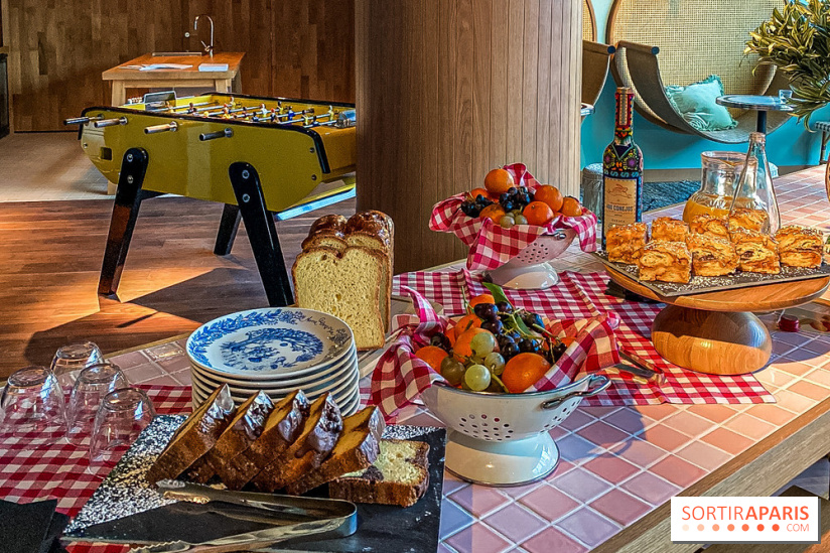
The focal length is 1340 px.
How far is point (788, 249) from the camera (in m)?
2.065
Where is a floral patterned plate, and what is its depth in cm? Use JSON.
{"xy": [269, 343], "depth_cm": 180.5}
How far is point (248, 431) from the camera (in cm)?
151.7
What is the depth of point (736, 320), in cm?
202.5
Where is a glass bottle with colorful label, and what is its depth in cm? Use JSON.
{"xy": [620, 169], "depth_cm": 235.1}
